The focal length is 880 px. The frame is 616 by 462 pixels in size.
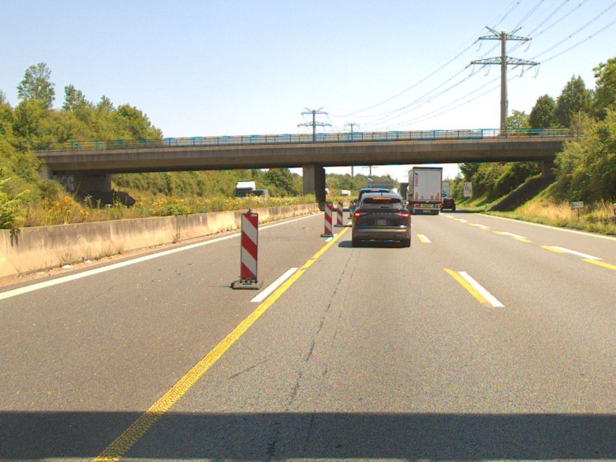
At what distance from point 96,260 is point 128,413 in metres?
14.1

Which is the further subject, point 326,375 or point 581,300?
point 581,300

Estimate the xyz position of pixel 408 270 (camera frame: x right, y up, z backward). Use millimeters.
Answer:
(2061, -787, -18145)

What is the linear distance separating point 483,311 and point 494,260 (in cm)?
986

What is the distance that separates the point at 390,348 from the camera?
351 inches

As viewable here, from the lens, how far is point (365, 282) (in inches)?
619

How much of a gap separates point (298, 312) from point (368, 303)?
1.25 meters

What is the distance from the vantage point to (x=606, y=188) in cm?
5378

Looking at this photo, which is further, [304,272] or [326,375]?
[304,272]

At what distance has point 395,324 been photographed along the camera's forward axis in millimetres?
10558

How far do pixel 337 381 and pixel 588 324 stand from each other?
4462 mm

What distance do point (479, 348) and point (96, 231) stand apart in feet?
45.0

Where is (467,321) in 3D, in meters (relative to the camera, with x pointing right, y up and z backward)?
(1.99, -1.07, -10.90)

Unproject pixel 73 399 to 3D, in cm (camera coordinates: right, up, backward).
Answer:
(-171, -118, -673)

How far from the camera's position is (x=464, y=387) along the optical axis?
712cm

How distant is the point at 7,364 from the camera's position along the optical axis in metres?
8.28

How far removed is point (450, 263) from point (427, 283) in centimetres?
519

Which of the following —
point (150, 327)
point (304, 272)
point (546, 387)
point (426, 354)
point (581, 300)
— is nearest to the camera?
point (546, 387)

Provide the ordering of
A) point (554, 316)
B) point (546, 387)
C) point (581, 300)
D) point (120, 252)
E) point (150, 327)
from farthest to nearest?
point (120, 252) > point (581, 300) > point (554, 316) > point (150, 327) > point (546, 387)

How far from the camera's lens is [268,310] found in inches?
474

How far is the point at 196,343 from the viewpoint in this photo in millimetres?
9432

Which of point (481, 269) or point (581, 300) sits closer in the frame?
point (581, 300)

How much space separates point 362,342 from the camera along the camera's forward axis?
9.32 metres
